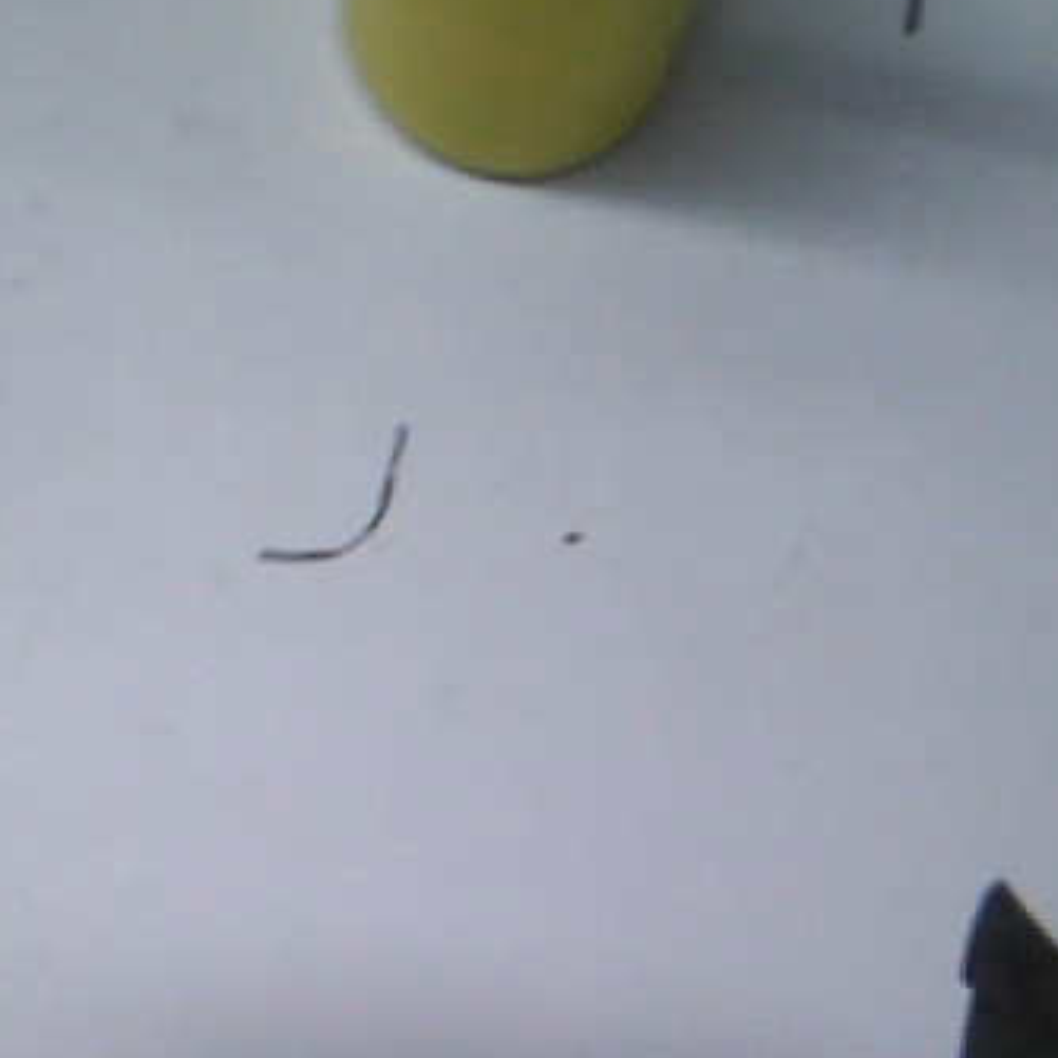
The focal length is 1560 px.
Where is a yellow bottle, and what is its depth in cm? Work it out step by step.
Position in the image: (514, 42)
Edges: (353, 50), (673, 50)
Span in pixels = 673 - 353 = 320 px
True span ≈ 5.8 cm
Depth = focal length · true span / span in pixels = 1560 · 5.8 / 320 = 28.3 cm
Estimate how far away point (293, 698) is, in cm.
27.5
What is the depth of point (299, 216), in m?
0.294
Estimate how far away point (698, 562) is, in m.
0.287
